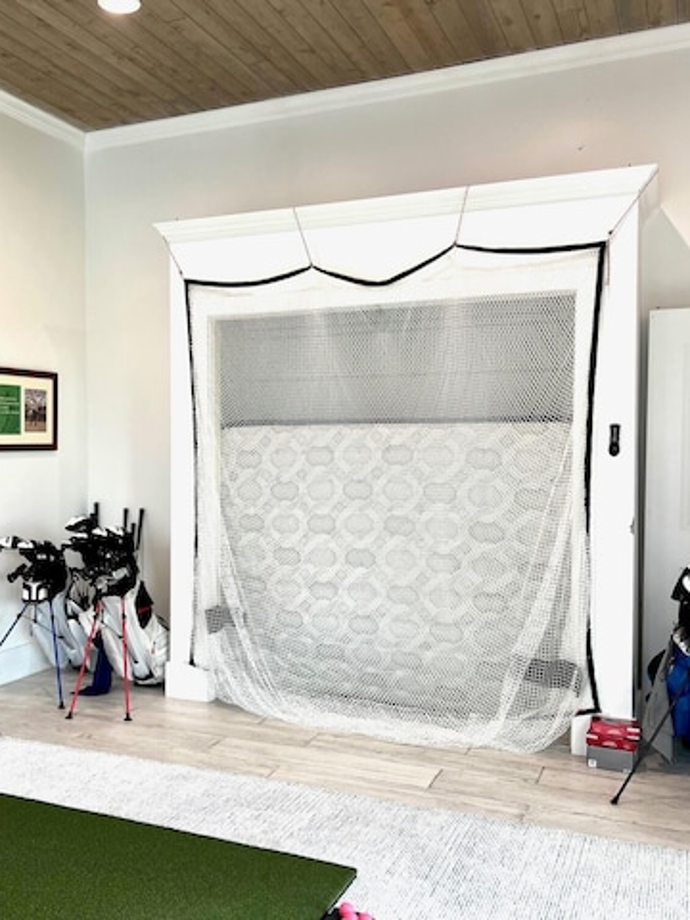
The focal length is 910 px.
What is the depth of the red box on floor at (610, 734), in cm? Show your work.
Edge pixels: (587, 730), (640, 737)
Actual span ≈ 21.1 cm
Apparent span = √((640 - 587)² + (737 - 730)²) = 53 px
Depth = focal length · actual span / apparent span = 910 · 21.1 / 53 = 362.3 cm
